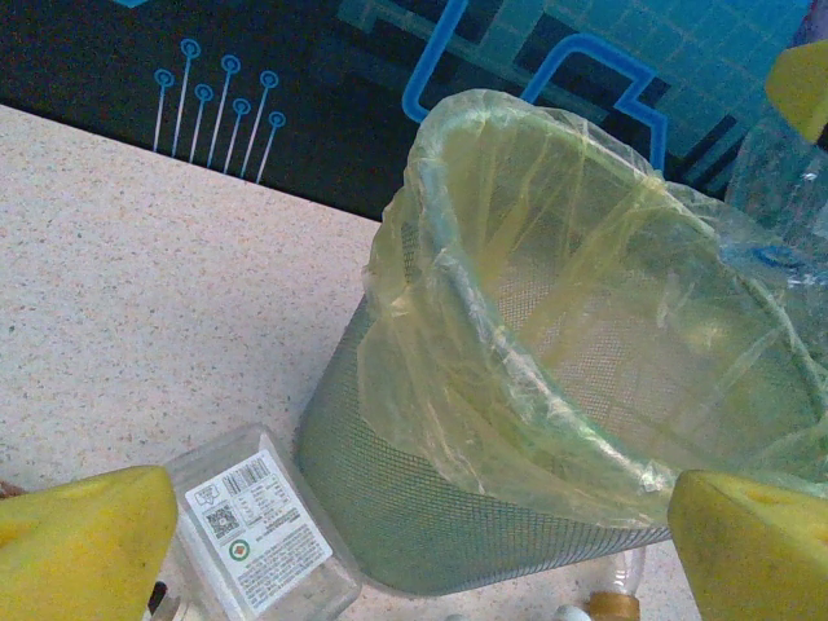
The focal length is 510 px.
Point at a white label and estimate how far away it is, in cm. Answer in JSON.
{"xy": [263, 533], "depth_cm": 32.0}
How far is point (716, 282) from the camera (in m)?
0.347
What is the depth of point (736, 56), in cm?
51.7
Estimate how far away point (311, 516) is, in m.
0.337
